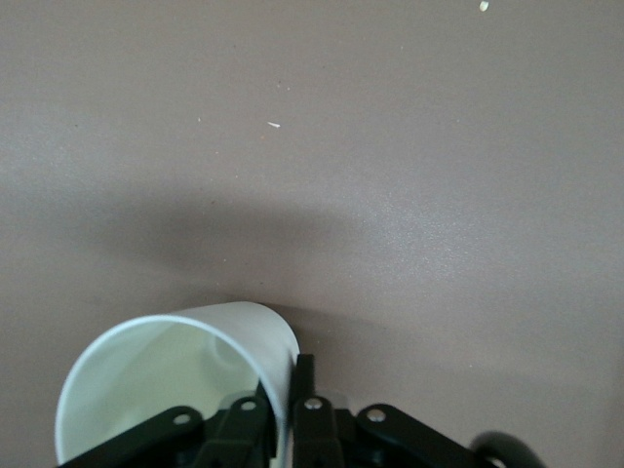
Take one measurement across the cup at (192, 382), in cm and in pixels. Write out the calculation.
Physical span: about 7.4 cm
Opposite edges: (65, 381), (287, 384)
Span in the image = sqrt((287 - 65)^2 + (384 - 381)^2) = 222 px
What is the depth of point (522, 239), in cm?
19.6
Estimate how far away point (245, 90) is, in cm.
19.5
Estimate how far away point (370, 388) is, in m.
0.20
